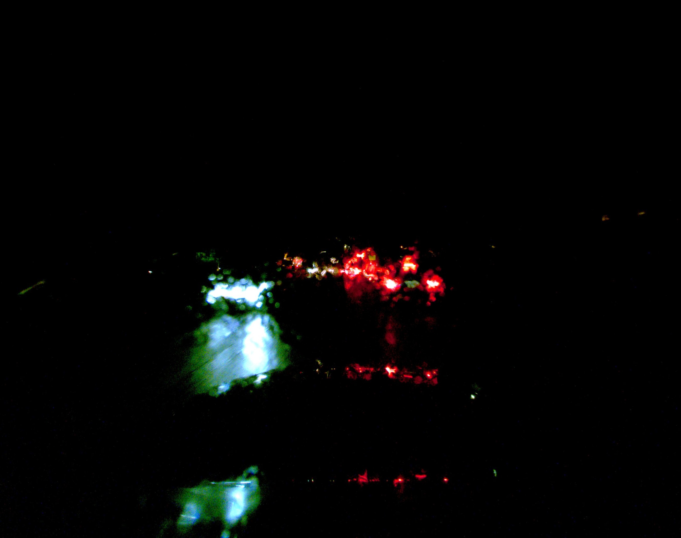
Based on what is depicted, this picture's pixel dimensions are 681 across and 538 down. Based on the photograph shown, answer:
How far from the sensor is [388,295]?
369 inches

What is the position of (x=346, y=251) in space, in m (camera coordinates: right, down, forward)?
(0.22, -4.07, 64.33)

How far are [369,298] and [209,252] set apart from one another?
47091 mm

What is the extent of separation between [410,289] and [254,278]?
7879 millimetres

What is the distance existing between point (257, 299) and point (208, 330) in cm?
425

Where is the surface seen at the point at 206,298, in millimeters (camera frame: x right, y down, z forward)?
(-7420, 1629, 13613)

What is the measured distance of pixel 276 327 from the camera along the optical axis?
675cm

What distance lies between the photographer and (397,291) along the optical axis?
9.26 metres

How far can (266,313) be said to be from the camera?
28.7ft

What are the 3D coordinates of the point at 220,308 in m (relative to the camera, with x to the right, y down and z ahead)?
(-5.00, 1.60, 10.22)

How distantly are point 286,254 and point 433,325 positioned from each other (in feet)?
180

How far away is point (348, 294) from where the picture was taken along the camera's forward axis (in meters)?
14.6

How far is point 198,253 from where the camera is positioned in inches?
1937

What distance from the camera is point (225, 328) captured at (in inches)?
264

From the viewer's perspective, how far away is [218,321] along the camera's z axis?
24.8ft

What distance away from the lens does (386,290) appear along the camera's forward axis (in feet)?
31.4

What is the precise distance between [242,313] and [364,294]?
22.0 feet
